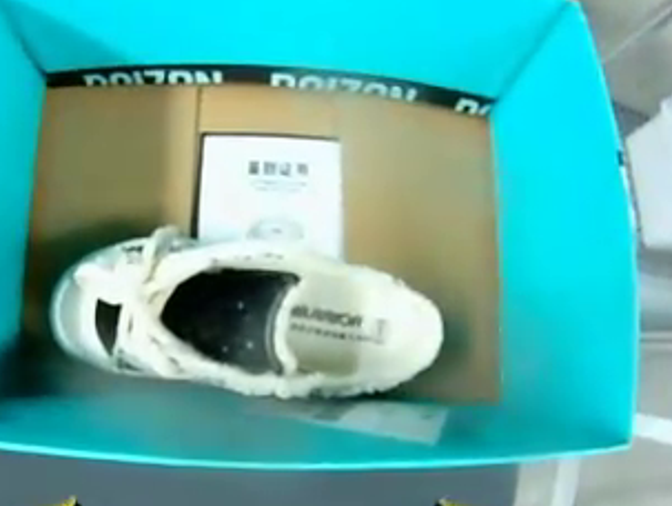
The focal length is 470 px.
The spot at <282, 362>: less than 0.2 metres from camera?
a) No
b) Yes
a)
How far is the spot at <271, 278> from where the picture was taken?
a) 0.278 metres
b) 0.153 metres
a)
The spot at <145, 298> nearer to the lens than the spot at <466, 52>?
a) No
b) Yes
b)
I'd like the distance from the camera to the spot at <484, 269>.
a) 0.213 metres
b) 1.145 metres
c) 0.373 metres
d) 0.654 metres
c)
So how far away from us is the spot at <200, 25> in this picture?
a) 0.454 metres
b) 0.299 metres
b)
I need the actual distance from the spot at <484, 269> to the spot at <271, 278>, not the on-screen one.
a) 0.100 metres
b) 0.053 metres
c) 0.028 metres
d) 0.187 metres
d)
